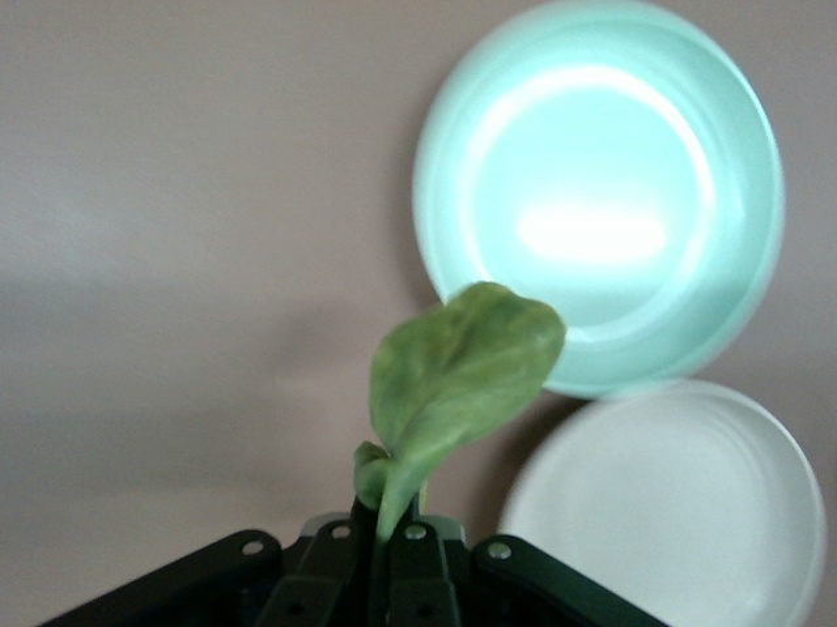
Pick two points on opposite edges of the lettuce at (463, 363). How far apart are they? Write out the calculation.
Physical span ≈ 7.4 cm
Edges: (354, 476), (528, 298)
Span in pixels = √((528 − 354)² + (476 − 298)²) = 249 px
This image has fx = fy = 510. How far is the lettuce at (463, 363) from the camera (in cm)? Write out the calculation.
Depth = focal length × physical span / span in pixels = 510 × 7.4 / 249 = 15.2 cm
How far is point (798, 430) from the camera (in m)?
0.315
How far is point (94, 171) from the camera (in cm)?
24.8
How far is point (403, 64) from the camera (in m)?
0.264
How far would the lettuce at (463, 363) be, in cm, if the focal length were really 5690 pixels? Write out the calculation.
Depth = focal length × physical span / span in pixels = 5690 × 7.4 / 249 = 169.1 cm
